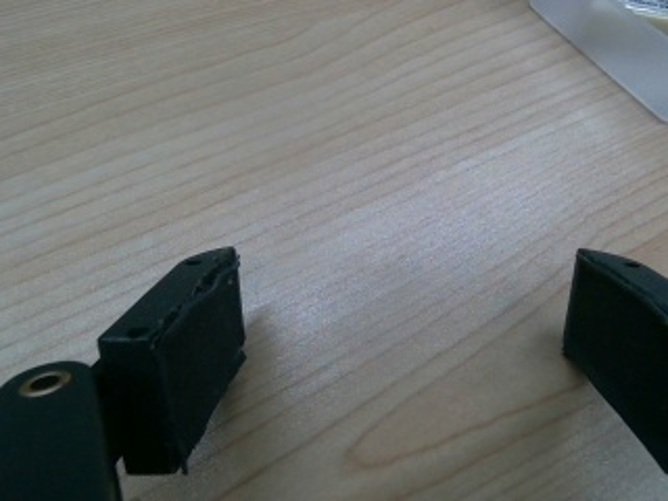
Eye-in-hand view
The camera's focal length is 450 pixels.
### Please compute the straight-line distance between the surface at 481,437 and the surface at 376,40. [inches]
I'd say 5 in.

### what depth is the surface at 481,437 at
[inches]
I'd estimate 4 in.

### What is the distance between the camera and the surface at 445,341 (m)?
The depth is 0.10 m.

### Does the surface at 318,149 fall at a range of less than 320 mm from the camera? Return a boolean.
True

